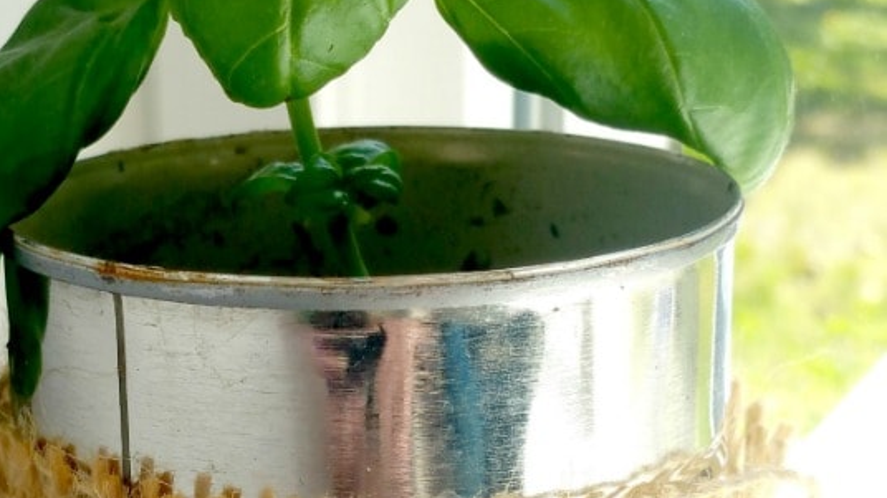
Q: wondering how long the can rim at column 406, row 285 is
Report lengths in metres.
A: 0.072
